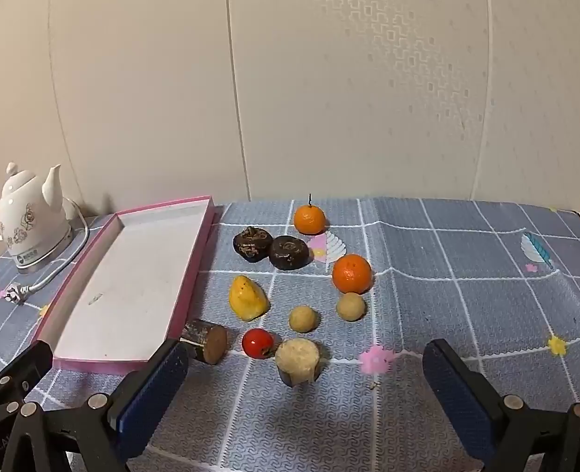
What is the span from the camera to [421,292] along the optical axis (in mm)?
268

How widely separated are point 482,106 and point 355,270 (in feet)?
1.155

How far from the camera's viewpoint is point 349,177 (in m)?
0.444

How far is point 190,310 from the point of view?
0.903 ft

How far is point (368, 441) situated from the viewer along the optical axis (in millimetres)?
153

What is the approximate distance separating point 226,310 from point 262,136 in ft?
0.890

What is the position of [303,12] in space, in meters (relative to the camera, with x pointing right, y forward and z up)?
(0.014, 0.312, 0.314)

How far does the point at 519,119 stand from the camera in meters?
0.341

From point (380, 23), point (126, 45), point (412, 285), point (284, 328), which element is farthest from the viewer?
point (126, 45)

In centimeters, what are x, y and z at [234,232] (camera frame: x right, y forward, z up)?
(-7.8, 39.8, 0.6)

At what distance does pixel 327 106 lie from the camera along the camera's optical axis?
388mm

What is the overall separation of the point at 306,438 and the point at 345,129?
0.389m

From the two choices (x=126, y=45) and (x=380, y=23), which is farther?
(x=126, y=45)

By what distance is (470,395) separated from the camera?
6.0 centimetres

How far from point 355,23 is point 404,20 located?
2.83 inches

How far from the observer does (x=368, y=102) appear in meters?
0.376

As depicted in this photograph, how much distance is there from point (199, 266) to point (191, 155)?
21.3 centimetres

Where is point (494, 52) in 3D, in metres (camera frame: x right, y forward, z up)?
(0.310, 0.294, 0.294)

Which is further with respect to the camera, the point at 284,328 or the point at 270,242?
the point at 270,242

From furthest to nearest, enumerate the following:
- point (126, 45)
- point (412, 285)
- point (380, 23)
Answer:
point (126, 45), point (380, 23), point (412, 285)

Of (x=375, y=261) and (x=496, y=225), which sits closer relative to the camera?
(x=375, y=261)

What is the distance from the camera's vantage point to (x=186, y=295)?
273 mm

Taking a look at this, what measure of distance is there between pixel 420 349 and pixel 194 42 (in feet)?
1.584
